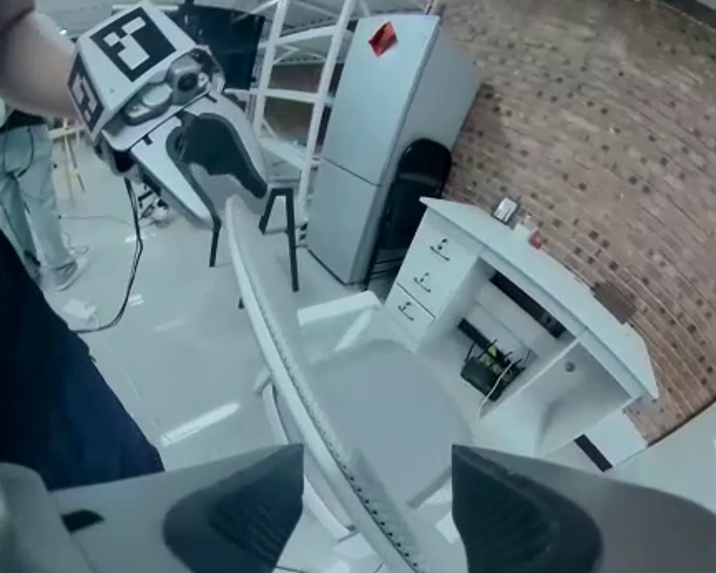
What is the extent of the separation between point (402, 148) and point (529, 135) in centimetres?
69.9

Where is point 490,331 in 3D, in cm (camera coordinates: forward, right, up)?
(141.4, 82.6, -26.1)

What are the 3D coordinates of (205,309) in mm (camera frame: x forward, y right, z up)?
(1163, -769, -97)

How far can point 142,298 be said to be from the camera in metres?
1.10

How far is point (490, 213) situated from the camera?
53.10 inches

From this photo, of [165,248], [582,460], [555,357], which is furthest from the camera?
[165,248]

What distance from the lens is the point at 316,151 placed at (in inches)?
77.93

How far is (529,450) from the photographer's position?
2.910ft

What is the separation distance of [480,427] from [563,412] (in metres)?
0.48

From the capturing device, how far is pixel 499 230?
3.753 ft

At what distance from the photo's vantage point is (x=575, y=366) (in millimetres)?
1015

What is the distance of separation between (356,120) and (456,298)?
1026 millimetres

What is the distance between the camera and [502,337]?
1356mm

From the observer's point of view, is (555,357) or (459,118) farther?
(459,118)

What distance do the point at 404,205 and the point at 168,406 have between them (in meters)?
1.43

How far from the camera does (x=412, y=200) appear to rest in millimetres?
1375

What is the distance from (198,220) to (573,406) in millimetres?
1532

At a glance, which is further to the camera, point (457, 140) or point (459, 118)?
point (457, 140)

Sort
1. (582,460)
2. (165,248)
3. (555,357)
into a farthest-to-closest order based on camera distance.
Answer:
(165,248) → (582,460) → (555,357)

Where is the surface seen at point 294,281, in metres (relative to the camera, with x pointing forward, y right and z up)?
(1.407, -0.355, 0.032)

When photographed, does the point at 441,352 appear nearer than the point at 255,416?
No

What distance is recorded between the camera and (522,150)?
3.780 ft

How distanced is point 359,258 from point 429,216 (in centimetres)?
51.7
